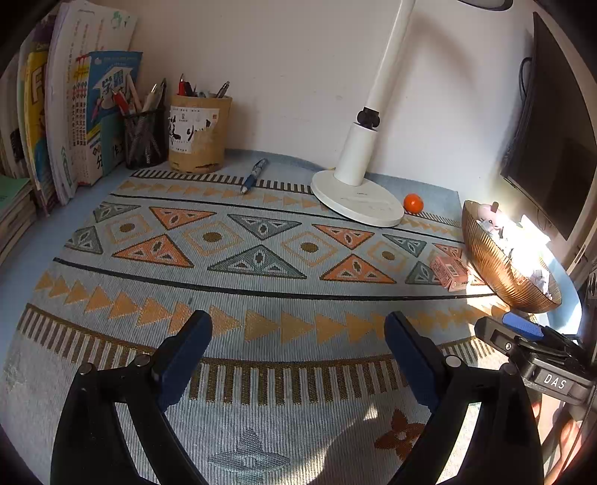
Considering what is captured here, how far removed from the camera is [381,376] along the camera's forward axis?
14.3cm

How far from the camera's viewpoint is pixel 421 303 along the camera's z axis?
21.2cm

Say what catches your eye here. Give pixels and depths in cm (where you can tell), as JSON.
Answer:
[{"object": "brown pen holder", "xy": [199, 134], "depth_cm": 27.5}, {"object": "white desk lamp", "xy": [356, 196], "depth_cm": 33.6}, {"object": "bowl", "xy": [496, 269]}, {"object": "black mesh pen cup", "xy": [144, 138]}, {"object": "blue pen", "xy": [255, 175], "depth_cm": 33.3}, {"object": "dark monitor", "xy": [552, 134]}]

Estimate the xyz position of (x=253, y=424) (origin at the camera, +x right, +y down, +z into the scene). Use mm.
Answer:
(-25, 103, 104)

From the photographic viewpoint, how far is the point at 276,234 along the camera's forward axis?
0.245 metres

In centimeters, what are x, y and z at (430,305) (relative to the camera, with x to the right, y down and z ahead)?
(14.4, 6.1, 21.2)

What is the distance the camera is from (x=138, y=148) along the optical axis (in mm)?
286

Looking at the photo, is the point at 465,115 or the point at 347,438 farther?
the point at 465,115

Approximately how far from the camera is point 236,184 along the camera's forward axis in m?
0.317

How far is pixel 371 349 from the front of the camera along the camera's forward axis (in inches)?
6.34

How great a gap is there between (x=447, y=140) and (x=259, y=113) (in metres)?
0.405

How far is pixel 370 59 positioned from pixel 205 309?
17.63 inches

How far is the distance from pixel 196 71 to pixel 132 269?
13.61 inches

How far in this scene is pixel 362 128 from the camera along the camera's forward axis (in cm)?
30.5

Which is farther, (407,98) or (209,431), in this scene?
(407,98)

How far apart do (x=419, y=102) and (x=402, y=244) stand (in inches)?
11.97

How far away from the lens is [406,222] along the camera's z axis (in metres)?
0.350

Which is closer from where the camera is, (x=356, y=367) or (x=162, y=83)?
(x=356, y=367)
